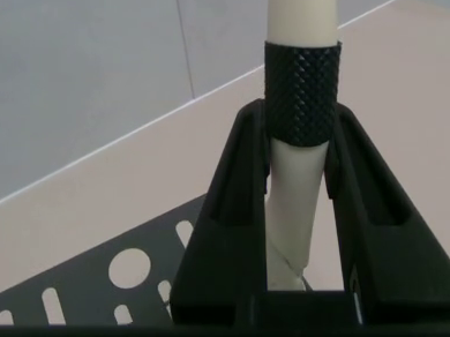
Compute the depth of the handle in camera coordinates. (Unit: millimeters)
100 millimetres.
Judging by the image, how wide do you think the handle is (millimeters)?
Approximately 20 millimetres.
